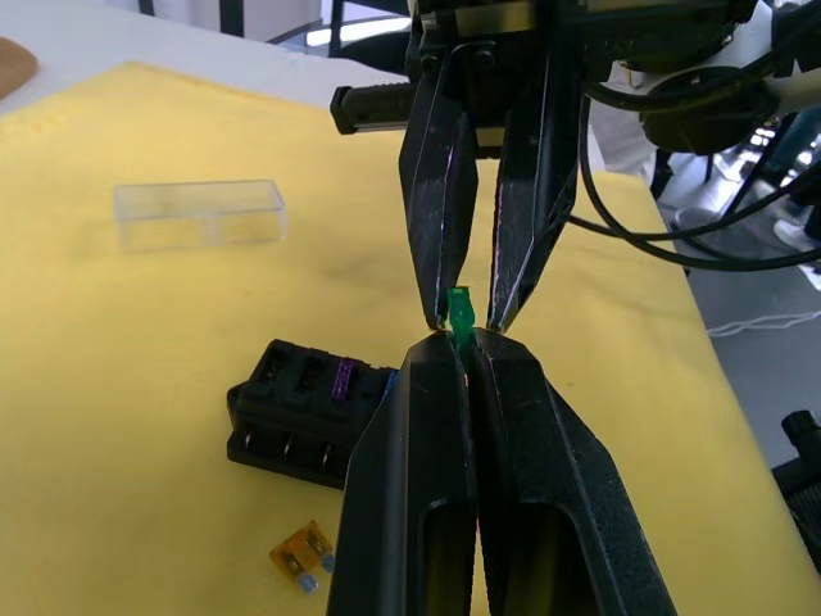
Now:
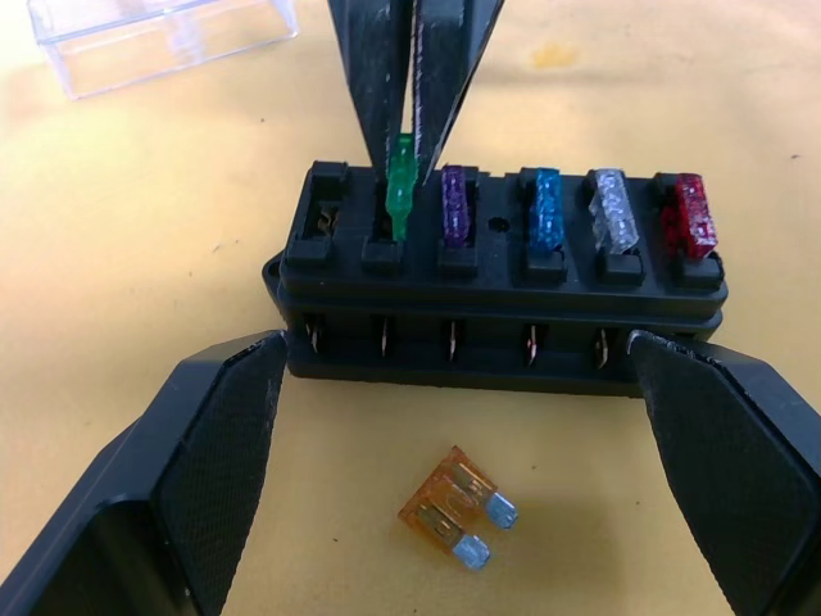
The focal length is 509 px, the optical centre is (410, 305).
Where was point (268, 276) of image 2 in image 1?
[229, 396]
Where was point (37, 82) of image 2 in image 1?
[100, 234]
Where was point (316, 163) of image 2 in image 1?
[275, 340]
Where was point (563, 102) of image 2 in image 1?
hidden
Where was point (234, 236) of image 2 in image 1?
[210, 368]
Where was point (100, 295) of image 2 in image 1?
[114, 389]
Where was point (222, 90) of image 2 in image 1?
[225, 267]
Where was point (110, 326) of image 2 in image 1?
[117, 410]
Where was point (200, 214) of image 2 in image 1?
[192, 349]
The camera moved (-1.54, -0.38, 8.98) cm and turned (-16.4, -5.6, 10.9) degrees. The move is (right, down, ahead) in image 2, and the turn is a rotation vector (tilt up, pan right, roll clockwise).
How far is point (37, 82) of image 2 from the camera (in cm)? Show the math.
Match in image 1: (100, 234)
Lens distortion: small
Without the rotation = (100, 234) rotated by (16.4, 5.6, -10.9) degrees = (125, 143)
Shift in x = 125 - 37 = 88 px
Pixels from centre = 125 - 410 = -285 px
Depth = (focal length × move right - pixels from centre × move ahead) / shift = (509 × (-1.54) - (-285) × 8.98) / 88 = (-783.86 - (-2559.3)) / 88 = 1775.44 / 88 = 20.2 cm
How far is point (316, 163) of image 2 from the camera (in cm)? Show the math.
Match in image 1: (275, 340)
Lens distortion: small
Without the rotation = (275, 340) rotated by (16.4, 5.6, -10.9) degrees = (321, 214)
Shift in y = 214 - 163 = 51 px
Pixels from centre = 214 - 305 = -91 px
Depth = (focal length × move down - pixels from centre × move ahead) / shift = (509 × (-0.38) - (-91) × 8.98) / 51 = (-193.42 - (-817.18)) / 51 = 623.76 / 51 = 12.2 cm
